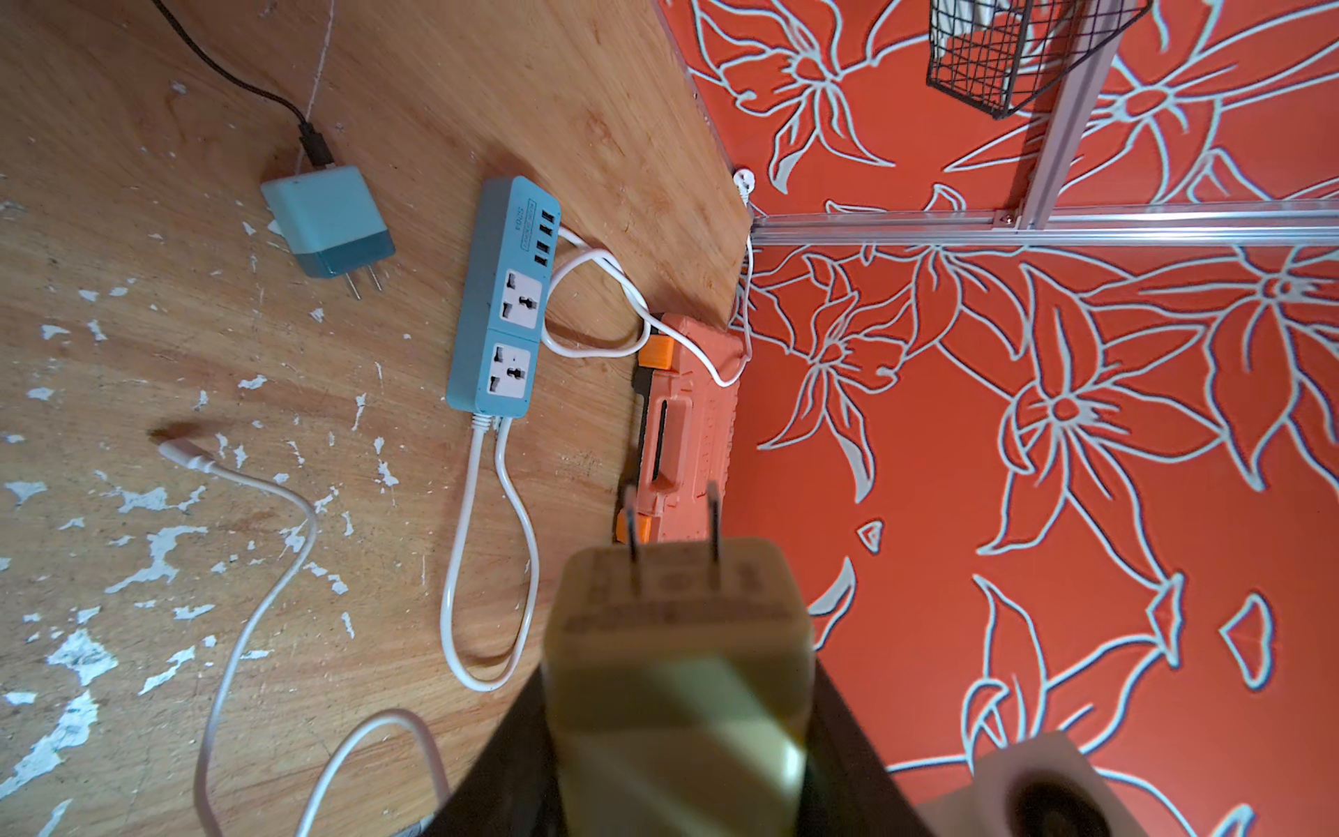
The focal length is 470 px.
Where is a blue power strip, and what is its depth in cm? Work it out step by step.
Pixel: (495, 358)
Opposite edges: (485, 414), (525, 178)
Apparent size = √((525 - 485)² + (414 - 178)²) = 239 px
Real size ≈ 15.8 cm
Distance from the camera = focal length · real size / apparent size = 470 · 15.8 / 239 = 31.1 cm
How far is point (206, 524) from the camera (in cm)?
22.8
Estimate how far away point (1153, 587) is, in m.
0.528
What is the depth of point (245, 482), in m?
0.237
